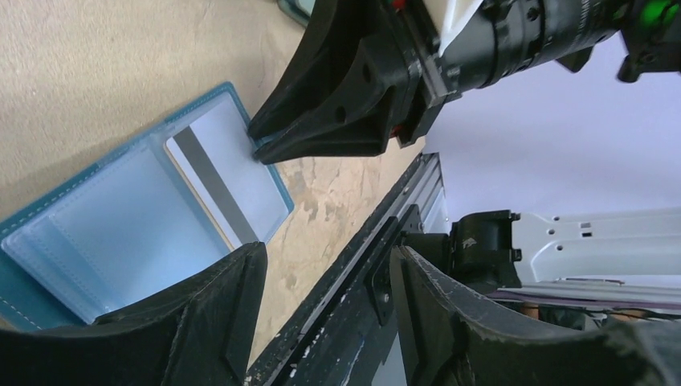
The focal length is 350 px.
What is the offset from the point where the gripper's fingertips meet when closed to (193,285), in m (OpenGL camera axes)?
(-0.034, 0.000, 0.054)

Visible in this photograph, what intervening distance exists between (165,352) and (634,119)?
2.242 ft

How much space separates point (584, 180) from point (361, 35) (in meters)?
0.594

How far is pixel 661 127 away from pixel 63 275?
0.716 m

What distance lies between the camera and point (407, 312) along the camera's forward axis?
11.3 cm

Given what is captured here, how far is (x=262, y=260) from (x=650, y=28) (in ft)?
0.662

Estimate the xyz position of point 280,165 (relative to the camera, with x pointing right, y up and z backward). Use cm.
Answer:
(-5.0, 2.3, -26.8)

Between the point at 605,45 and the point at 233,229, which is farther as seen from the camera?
the point at 605,45

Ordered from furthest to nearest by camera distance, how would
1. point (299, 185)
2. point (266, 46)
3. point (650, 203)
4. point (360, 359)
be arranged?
point (650, 203), point (360, 359), point (299, 185), point (266, 46)

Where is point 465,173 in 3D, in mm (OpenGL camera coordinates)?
(238, 42, -684)

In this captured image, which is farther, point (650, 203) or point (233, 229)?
point (650, 203)

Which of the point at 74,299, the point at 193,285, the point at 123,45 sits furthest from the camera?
the point at 123,45

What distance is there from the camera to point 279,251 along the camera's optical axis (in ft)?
0.856

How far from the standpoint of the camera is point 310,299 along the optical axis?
29.7 cm

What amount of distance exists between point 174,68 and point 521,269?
1.167 ft

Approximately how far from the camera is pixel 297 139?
200 millimetres

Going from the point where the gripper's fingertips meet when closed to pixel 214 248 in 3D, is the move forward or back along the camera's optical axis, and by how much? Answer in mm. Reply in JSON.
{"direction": "forward", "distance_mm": 51}

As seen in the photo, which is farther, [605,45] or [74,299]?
[605,45]

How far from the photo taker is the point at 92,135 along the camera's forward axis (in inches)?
5.99

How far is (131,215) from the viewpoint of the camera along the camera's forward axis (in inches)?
6.24

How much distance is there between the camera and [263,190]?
0.798 ft

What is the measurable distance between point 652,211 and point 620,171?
0.304 metres

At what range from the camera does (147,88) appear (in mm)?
175

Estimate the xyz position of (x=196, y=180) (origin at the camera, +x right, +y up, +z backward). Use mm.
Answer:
(-83, 8, -193)

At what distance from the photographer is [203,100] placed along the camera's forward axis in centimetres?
20.3

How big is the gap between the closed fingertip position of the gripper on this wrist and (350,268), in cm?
22.4

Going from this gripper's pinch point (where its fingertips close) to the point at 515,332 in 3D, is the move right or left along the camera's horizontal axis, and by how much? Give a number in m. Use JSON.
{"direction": "right", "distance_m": 0.036}
